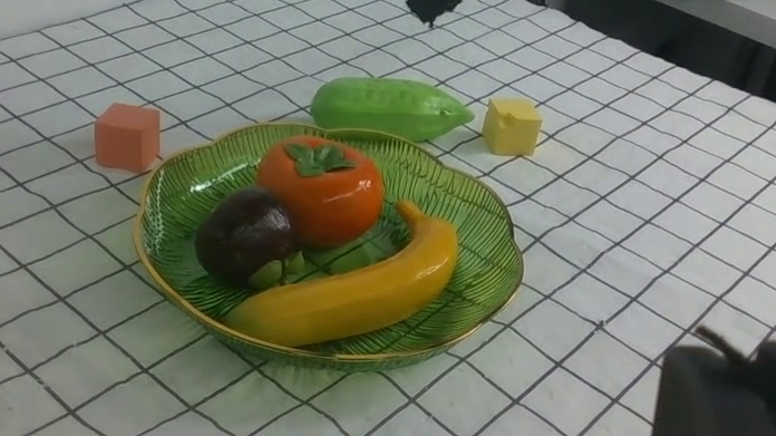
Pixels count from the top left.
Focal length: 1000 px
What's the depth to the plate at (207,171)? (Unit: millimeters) 707 mm or so.
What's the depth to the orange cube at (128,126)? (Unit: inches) Looks like 28.2 in.
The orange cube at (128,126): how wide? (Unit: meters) Maybe 0.045 m.
